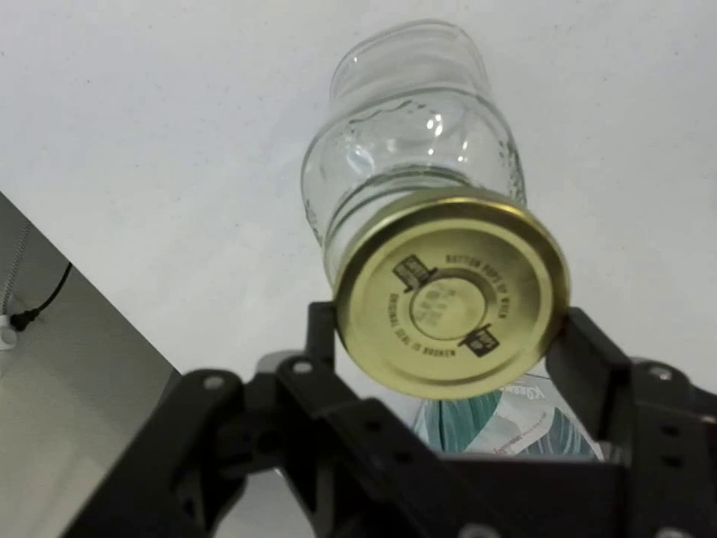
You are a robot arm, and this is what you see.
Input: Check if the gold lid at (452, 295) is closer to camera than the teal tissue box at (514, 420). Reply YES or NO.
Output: YES
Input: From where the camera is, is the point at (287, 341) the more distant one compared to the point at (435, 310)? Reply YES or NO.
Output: YES
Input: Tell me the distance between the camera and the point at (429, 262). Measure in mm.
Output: 152
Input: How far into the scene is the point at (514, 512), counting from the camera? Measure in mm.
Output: 82
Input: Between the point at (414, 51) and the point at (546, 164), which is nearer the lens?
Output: point at (414, 51)
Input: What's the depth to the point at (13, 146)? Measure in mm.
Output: 358
